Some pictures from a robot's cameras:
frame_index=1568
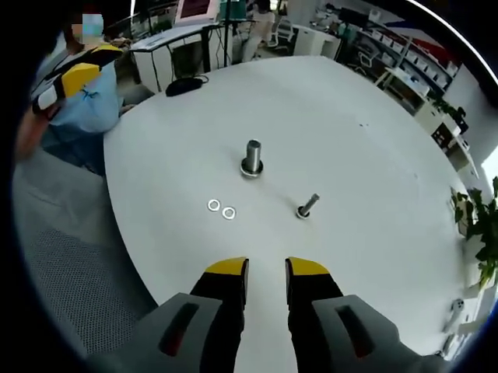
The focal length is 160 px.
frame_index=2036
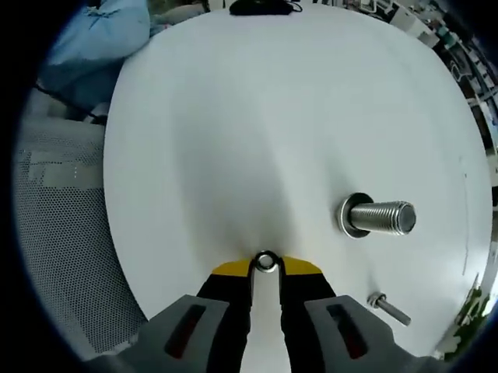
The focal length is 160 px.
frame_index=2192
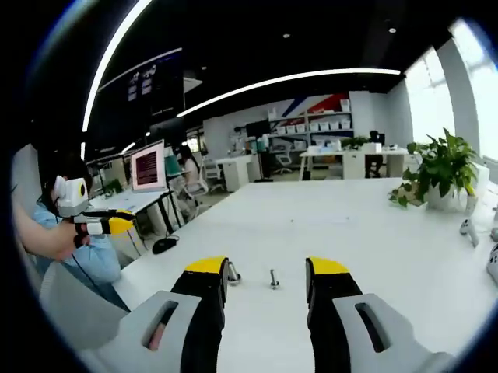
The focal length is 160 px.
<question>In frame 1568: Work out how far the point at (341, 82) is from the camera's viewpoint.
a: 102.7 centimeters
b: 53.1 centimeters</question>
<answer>b</answer>
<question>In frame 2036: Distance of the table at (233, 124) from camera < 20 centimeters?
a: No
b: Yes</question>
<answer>b</answer>
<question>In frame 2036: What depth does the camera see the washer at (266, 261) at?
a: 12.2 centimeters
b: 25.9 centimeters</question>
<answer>a</answer>
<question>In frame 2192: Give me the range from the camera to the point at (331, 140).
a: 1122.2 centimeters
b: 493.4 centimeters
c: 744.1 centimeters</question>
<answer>b</answer>
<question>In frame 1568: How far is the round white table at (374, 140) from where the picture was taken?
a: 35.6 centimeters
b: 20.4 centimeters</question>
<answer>a</answer>
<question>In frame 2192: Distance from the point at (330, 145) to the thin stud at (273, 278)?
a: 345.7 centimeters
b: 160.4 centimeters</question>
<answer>a</answer>
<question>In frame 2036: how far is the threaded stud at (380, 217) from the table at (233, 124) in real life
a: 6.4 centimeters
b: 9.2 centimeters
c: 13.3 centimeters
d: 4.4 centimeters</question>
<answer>c</answer>
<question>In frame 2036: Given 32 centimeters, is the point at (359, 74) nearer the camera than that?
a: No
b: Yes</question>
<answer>b</answer>
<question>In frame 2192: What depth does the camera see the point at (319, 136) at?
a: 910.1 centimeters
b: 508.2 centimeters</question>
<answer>b</answer>
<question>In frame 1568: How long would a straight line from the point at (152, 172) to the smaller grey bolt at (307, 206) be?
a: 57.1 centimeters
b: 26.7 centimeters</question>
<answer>b</answer>
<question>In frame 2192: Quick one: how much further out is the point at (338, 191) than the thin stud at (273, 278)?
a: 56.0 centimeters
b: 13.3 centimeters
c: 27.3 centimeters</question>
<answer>a</answer>
